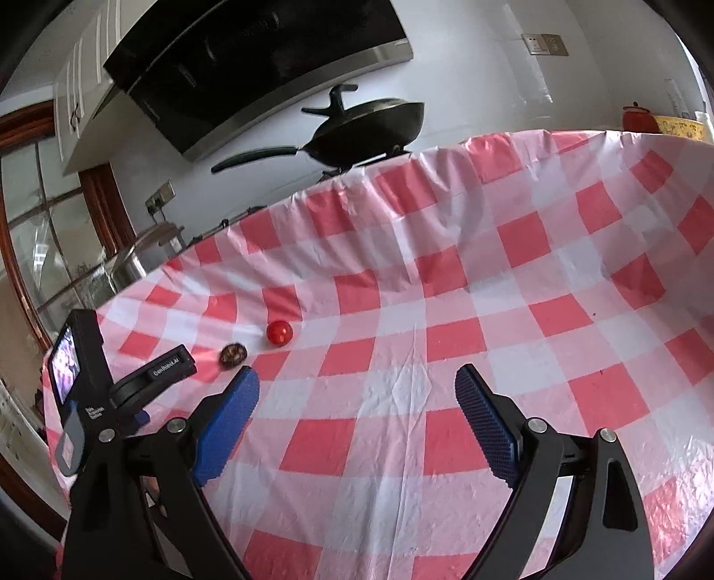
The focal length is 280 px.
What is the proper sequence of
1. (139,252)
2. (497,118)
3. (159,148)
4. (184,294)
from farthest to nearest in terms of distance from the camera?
(159,148) → (139,252) → (497,118) → (184,294)

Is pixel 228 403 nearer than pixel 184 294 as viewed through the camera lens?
Yes

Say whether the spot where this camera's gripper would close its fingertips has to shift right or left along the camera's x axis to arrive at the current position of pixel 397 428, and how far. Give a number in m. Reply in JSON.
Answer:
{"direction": "right", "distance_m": 0.028}

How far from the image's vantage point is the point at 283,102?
2.339 ft

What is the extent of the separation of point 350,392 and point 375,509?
0.117m

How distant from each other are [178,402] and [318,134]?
1.780ft

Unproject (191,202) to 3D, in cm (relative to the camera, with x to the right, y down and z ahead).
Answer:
(-74.8, -41.9, 102.4)

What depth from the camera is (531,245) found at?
0.268 meters

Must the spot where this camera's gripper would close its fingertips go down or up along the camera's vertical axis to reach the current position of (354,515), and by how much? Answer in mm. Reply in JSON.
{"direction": "down", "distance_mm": 99}

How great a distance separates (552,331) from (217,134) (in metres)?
1.074

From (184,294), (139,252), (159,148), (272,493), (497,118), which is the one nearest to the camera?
(272,493)

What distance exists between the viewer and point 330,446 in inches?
7.45

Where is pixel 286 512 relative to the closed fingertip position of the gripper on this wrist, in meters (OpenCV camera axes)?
(-0.050, 0.113, 0.013)

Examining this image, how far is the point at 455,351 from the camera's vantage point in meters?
0.237

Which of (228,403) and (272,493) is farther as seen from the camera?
(272,493)

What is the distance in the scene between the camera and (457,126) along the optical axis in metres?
0.725

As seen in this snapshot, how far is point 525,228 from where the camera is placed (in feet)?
0.879

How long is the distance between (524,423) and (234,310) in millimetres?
421

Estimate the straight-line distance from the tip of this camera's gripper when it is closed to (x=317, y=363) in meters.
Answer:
0.178

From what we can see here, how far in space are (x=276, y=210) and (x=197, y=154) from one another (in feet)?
2.761

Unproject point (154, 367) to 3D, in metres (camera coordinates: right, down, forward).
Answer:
(-0.161, 0.057, 0.168)

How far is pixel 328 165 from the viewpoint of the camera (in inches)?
22.69

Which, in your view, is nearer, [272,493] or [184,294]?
[272,493]

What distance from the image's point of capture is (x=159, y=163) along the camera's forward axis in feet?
3.134

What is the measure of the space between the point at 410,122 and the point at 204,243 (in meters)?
0.455

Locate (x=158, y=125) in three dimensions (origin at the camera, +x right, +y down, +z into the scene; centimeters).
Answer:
(-74.1, -63.0, 66.9)

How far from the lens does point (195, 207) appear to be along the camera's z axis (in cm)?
103.4
